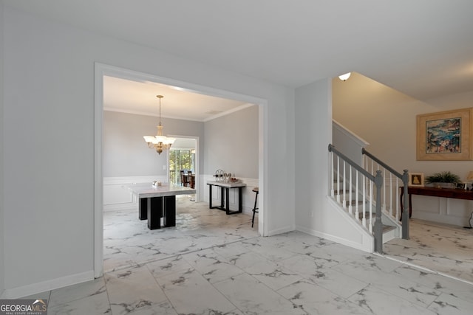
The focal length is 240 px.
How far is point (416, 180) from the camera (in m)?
4.84
